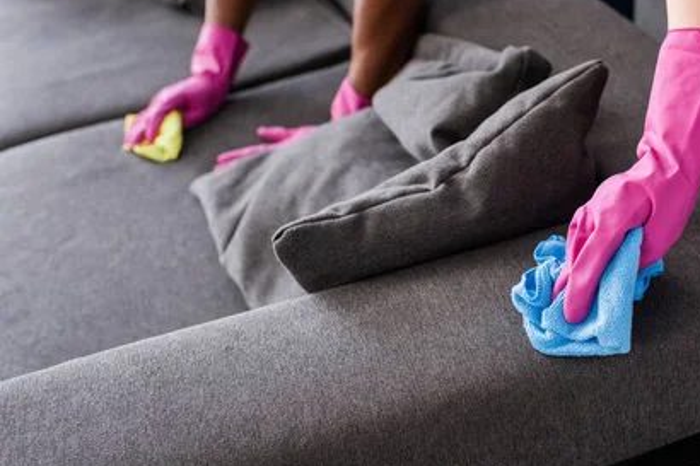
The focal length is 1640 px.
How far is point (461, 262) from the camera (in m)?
1.545
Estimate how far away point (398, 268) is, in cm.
155.1
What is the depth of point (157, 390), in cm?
142.0
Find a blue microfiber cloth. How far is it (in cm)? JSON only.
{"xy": [603, 313], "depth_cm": 142.4}
